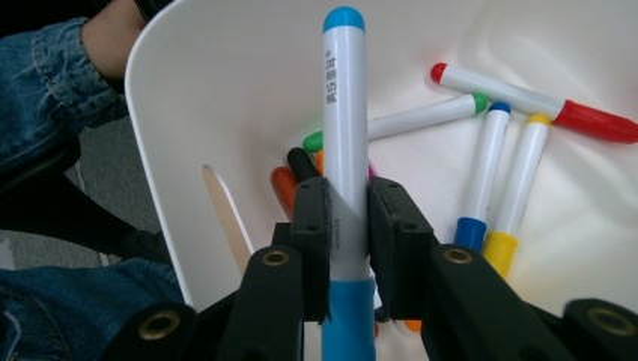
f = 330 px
The estimated depth of the spot at pixel [124, 163] from the camera is 101.8 centimetres.
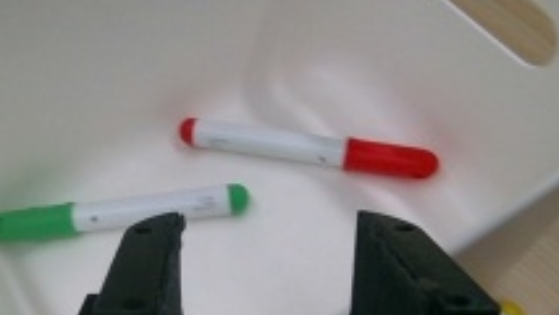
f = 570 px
The estimated depth of the spot at pixel [27, 56] from the camera is 23.5 centimetres.
